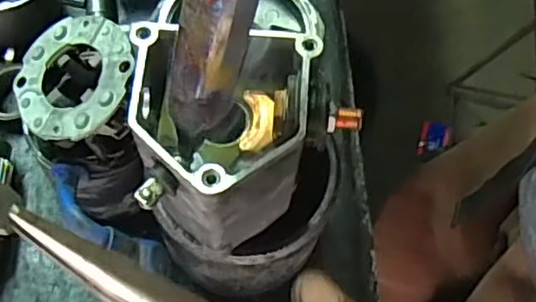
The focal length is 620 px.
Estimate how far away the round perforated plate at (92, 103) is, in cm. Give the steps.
Edges: (74, 16), (74, 142)
Real size ≈ 7.1 cm
Size in pixels = 142 − 16 = 126 px
Depth = focal length × real size ÷ size in pixels = 620 × 7.1 ÷ 126 = 34.9 cm
